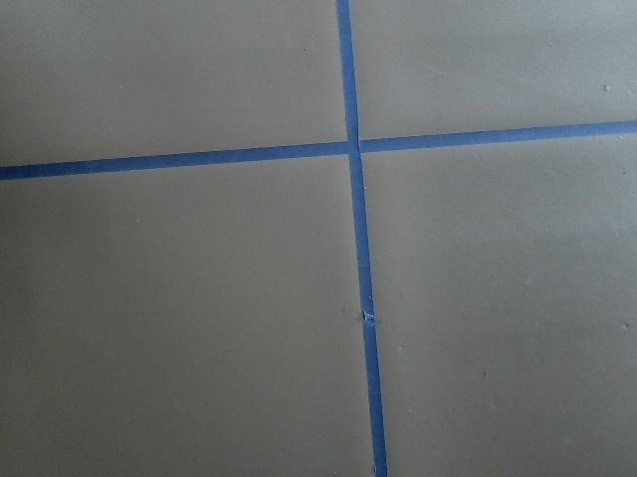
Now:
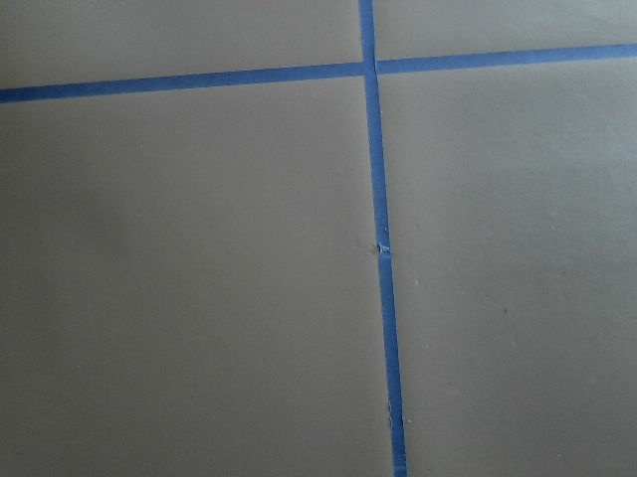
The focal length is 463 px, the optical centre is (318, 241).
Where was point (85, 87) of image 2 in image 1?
[84, 165]
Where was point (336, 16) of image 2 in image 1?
[322, 99]
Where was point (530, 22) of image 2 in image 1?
[502, 104]
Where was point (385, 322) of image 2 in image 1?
[370, 386]
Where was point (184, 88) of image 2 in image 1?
[179, 166]
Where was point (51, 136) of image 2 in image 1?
[51, 211]
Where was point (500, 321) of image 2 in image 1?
[479, 384]
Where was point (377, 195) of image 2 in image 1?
[362, 265]
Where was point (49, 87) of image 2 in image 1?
[50, 165]
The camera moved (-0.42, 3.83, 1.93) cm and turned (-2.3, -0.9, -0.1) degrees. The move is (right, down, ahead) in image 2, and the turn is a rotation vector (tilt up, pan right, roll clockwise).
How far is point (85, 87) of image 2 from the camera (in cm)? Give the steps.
Match in image 1: (84, 165)
Lens distortion: small
With the camera's turn undone = (84, 165) rotated by (2.3, 0.9, 0.1) degrees = (92, 146)
Disparity in y = 146 - 87 = 59 px
Pixels from centre = 146 - 241 = -95 px
Depth = (focal length × move down - pixels from centre × move ahead) / disparity = (463 × 3.83 - (-95) × 1.93) / 59 = (1773.29 - (-183.35)) / 59 = 1956.64 / 59 = 33.2 cm
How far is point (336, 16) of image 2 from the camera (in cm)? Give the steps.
Match in image 1: (322, 99)
Lens distortion: small
With the camera's turn undone = (322, 99) rotated by (2.3, 0.9, 0.1) degrees = (330, 78)
Disparity in y = 78 - 16 = 62 px
Pixels from centre = 78 - 241 = -163 px
Depth = (focal length × move down - pixels from centre × move ahead) / disparity = (463 × 3.83 - (-163) × 1.93) / 62 = (1773.29 - (-314.59)) / 62 = 2087.88 / 62 = 33.7 cm
